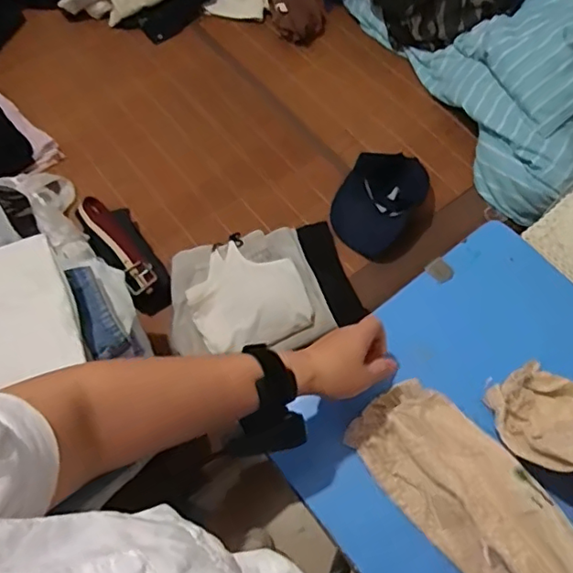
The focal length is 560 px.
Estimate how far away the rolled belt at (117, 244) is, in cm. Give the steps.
Edge pixels: (84, 197), (150, 292)
Physical span ≈ 20.9 cm
Apparent span = √((150 - 84)² + (292 - 197)²) = 116 px
Distance from the camera = focal length × physical span / apparent span = 560 × 20.9 / 116 = 100.9 cm
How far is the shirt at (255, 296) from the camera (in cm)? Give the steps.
Edge pixels: (191, 318), (302, 277)
Physical span ≈ 19.7 cm
Apparent span = √((302 - 191)² + (318 - 277)²) = 118 px
Distance from the camera = focal length × physical span / apparent span = 560 × 19.7 / 118 = 93.5 cm
